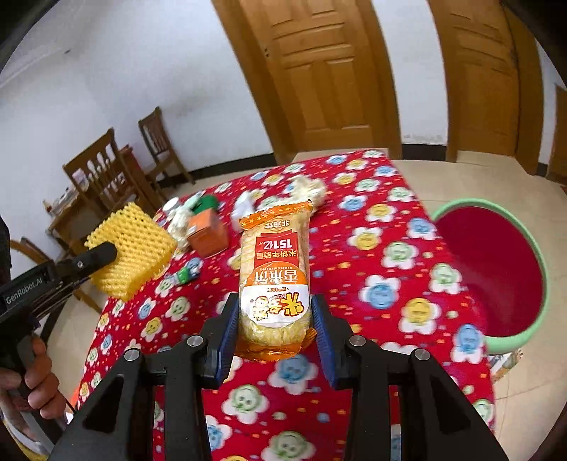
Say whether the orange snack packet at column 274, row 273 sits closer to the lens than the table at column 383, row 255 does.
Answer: yes
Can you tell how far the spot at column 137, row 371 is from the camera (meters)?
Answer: 0.054
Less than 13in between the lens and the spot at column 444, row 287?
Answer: yes
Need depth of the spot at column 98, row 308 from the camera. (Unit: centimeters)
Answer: 119.1
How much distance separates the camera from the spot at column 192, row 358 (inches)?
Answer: 2.6
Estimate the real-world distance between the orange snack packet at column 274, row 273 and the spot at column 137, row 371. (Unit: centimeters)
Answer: 8.1
